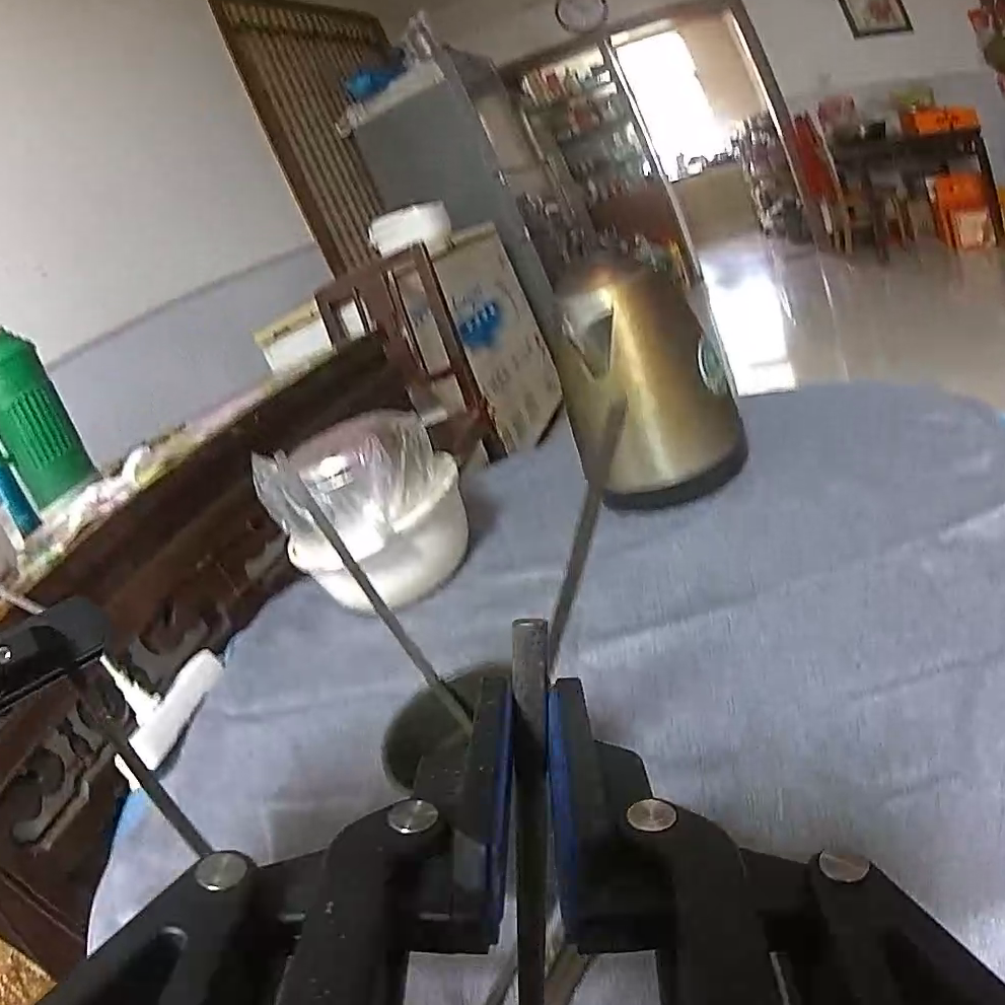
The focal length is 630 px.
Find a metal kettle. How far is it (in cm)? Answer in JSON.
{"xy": [633, 343], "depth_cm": 49.7}
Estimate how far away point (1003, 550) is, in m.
0.329
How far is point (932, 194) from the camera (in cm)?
297.0
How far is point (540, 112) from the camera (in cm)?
395.5
